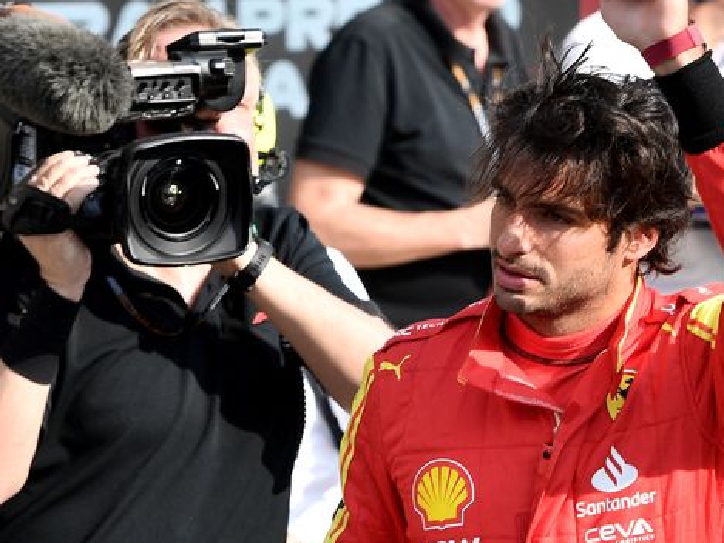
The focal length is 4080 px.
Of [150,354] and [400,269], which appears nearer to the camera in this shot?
[150,354]

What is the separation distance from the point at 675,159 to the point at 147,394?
1003 millimetres

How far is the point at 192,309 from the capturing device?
5712 millimetres

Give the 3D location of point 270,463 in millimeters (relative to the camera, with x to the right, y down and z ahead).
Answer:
(-131, 276, 5862)

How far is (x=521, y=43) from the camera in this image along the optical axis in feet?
32.2

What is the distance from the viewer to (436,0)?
9.20m

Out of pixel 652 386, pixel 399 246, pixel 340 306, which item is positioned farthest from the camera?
pixel 399 246

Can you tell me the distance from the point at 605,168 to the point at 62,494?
1.14m

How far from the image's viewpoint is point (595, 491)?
4.74 metres

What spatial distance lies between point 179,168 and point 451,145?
3.51 metres

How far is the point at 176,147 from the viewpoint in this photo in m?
5.31

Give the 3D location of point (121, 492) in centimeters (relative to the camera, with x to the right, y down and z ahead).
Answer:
(-33, 31, 563)

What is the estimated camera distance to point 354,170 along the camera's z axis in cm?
871

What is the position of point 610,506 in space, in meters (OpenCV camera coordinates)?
(0.29, 0.27, 4.74)

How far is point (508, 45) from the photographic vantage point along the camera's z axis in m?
9.41

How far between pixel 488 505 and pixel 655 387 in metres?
0.25

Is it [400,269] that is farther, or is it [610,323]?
[400,269]

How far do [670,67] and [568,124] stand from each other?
44 cm

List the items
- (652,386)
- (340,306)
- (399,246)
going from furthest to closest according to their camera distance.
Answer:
(399,246) > (340,306) > (652,386)

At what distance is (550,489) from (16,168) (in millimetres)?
1007

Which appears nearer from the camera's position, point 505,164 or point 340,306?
point 505,164

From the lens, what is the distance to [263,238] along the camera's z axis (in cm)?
603

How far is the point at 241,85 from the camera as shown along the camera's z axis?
219 inches
